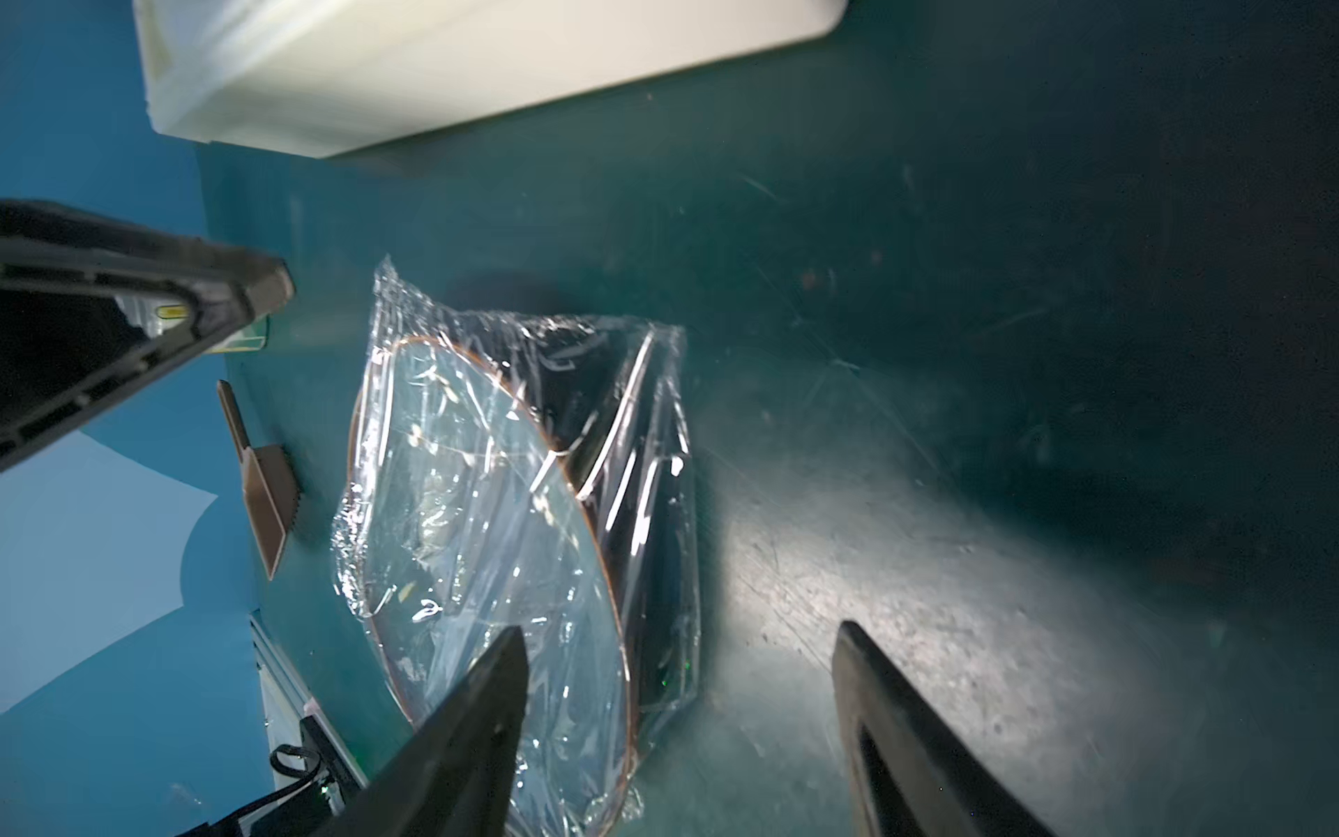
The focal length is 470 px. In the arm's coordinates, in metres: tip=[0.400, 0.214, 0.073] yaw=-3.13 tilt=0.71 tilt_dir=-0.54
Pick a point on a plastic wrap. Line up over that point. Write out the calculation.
Plastic wrap: pixel (518, 503)
Where the gripper would land: (788, 562)
Offset right in the picture: about -0.089 m
Offset up in the picture: about 0.009 m
Picture right, in the arm's axes = (cos(yaw), sin(yaw)) = (cos(-3.13), sin(-3.13)) = (-1.000, -0.012)
Picture up, in the arm's axes = (-sin(yaw), cos(yaw)) = (0.012, -1.000)
Move = offset right * picture right + offset up * picture up = -0.089 * (-1.000, -0.012) + 0.009 * (0.012, -1.000) = (0.089, -0.008) m
Target = tip + move = (0.400, 0.214) + (0.089, -0.008) = (0.489, 0.206) m
Length of the move = sqrt(0.089^2 + (-0.008)^2) = 0.089 m
Lined up before moving (within 0.02 m)? 0.089 >= 0.02, so no
